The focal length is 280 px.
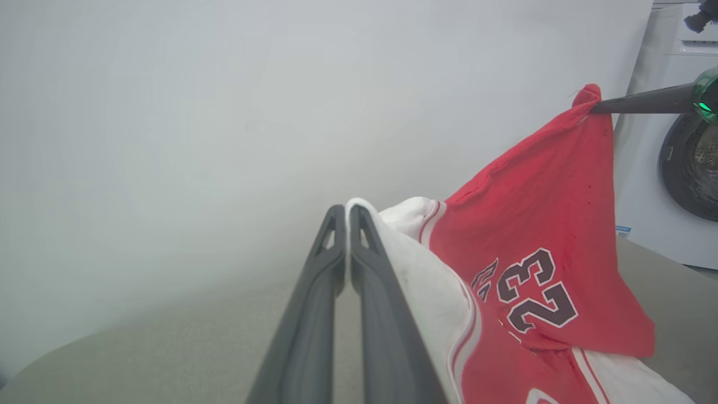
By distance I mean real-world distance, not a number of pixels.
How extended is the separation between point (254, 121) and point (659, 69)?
3.837ft

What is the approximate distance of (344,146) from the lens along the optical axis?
61.8 cm

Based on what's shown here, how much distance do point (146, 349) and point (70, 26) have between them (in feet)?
1.386

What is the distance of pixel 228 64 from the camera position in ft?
1.407

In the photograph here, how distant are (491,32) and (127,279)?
0.889 meters

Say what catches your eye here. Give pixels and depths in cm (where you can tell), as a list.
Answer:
- washing machine [681,169]
- white wall [196,112]: 43.3 cm

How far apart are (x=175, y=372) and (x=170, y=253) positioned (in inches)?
8.52

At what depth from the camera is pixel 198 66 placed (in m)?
0.413

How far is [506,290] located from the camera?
31.4 centimetres

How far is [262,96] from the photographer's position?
471mm

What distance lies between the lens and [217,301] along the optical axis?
1.389 feet

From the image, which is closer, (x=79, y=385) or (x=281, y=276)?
(x=79, y=385)

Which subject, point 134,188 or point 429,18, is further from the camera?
point 429,18

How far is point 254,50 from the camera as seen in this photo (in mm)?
435

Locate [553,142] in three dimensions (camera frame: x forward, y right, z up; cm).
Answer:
(28.0, 19.9, 5.2)

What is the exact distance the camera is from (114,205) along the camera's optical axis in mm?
410

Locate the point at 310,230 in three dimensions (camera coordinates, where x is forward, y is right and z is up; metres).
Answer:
(0.641, -0.114, -0.087)

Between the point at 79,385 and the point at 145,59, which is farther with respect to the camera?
the point at 145,59
